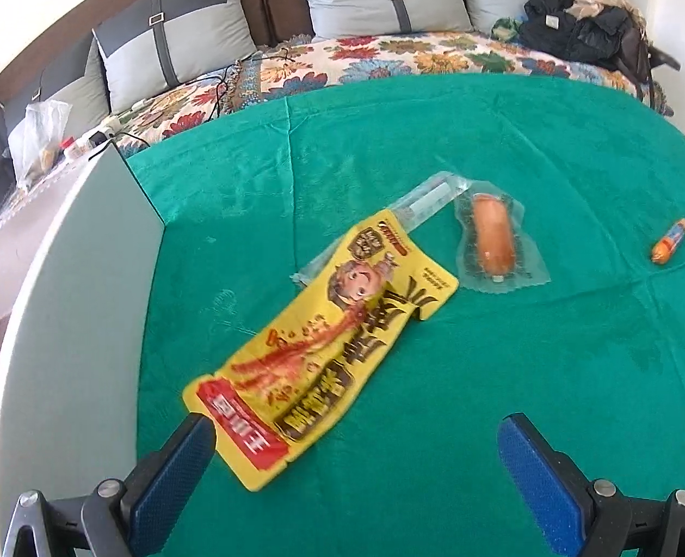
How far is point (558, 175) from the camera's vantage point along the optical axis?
245 mm

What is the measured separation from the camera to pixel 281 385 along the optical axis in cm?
15.3

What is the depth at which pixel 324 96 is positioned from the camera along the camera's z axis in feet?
1.282

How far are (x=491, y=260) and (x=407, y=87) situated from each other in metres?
0.311

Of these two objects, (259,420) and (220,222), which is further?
(220,222)

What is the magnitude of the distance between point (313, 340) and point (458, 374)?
76mm

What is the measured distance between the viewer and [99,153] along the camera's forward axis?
190mm

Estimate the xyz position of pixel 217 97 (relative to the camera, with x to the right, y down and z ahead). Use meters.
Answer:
(-0.289, -0.428, 0.663)

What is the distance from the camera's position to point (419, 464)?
0.135 m

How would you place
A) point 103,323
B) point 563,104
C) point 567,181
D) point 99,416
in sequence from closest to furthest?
point 99,416 → point 103,323 → point 567,181 → point 563,104

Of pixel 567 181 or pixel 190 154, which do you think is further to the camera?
pixel 190 154

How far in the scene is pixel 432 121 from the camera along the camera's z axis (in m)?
0.316

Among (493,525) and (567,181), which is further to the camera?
(567,181)

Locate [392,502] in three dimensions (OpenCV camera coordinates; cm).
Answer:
(2.2, 10.0, 12.6)

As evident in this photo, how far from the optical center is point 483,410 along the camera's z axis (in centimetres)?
14.5

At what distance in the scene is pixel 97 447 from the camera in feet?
0.399

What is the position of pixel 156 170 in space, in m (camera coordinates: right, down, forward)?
(-0.224, -0.138, 0.349)

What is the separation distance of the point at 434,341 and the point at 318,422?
7.4 centimetres

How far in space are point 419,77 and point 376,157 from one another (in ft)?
0.771

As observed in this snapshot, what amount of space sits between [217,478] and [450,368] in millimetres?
135

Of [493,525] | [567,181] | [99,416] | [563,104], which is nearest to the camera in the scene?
[493,525]

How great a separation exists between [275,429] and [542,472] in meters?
0.120

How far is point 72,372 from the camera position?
125 mm
